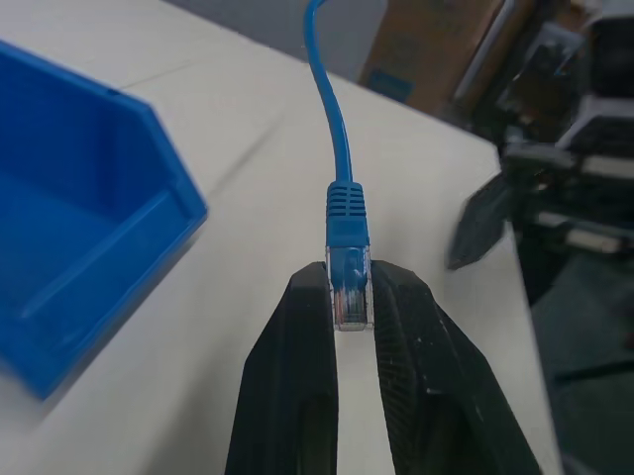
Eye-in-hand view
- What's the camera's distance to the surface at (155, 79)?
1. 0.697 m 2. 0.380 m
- 2
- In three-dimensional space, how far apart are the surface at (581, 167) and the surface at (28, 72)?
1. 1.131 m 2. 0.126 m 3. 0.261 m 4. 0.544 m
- 3
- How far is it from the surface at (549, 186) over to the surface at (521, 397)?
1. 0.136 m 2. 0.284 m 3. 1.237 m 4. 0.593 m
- 1
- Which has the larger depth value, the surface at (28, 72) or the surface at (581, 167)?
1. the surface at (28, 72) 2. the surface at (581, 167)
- 1
